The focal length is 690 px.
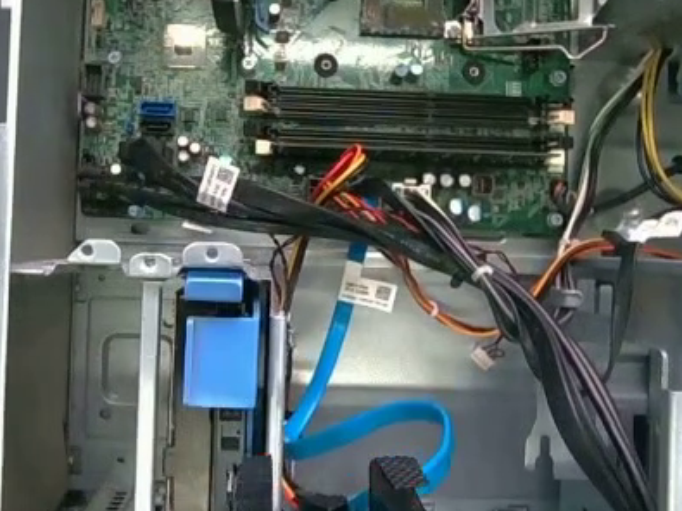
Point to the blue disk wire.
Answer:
[370,425]

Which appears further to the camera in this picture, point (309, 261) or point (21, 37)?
point (309, 261)

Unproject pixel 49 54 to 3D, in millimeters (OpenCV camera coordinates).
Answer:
(-117, -81, 263)

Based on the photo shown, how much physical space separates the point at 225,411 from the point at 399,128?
18.4 cm

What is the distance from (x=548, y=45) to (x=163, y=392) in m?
0.248

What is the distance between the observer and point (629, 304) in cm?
28.3

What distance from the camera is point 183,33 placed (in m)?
0.332

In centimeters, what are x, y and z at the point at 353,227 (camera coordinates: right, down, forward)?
(0.4, -1.2, 27.6)

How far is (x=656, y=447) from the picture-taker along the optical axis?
8.83 inches

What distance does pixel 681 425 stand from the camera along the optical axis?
0.211 meters

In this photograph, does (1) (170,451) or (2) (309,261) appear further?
(2) (309,261)

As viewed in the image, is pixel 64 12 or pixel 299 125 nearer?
pixel 64 12

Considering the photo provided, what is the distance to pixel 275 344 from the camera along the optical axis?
212 millimetres

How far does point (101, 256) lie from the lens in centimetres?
19.2

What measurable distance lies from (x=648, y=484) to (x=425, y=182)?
0.517 ft

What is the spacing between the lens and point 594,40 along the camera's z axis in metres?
0.333

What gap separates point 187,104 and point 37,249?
0.123 meters

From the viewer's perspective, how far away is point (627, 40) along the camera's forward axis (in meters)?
0.337
